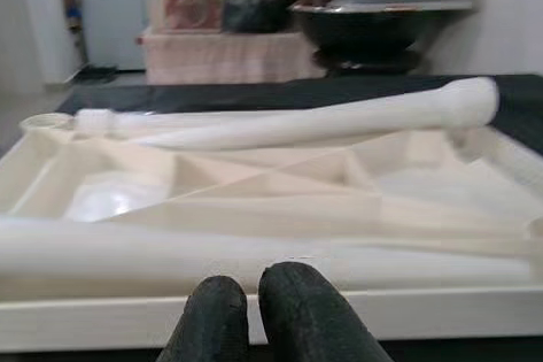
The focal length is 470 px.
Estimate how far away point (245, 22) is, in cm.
129.4
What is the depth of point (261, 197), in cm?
37.3
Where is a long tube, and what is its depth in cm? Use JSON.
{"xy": [466, 102], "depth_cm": 44.5}
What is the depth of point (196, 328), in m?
0.077
